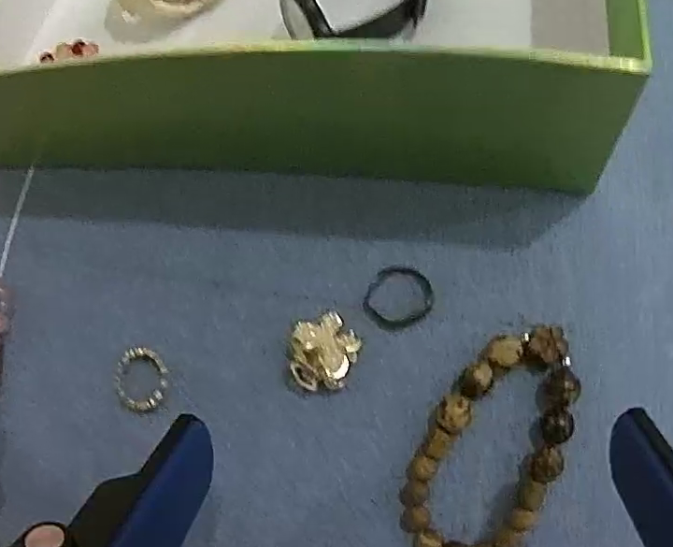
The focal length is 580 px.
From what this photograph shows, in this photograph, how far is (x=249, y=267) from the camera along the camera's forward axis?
0.199 meters

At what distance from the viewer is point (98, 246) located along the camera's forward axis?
0.215 metres

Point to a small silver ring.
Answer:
(143, 381)

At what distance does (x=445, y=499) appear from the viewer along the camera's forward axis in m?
0.164

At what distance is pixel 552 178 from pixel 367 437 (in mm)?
102

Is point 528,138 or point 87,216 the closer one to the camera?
point 528,138

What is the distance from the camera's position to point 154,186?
0.218 metres

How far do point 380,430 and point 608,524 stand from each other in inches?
3.06

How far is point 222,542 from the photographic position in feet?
0.568

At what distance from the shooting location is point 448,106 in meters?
0.147

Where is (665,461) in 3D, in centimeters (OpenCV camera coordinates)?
(5.5, 3.3, 8.3)

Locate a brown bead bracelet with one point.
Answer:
(490,459)

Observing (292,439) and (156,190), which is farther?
(156,190)

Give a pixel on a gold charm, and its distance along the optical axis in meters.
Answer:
[322, 355], 0.171 meters

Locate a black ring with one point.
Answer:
[396,297]

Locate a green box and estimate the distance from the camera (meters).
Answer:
(275, 122), 0.171 meters

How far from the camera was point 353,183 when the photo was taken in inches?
7.91

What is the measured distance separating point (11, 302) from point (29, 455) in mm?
64

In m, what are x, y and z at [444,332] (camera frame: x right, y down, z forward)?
(0.034, 0.019, 0.179)

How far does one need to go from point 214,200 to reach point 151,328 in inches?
2.05

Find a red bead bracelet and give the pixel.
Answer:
(69,51)

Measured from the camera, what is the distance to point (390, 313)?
0.184m

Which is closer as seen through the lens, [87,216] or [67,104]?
[67,104]
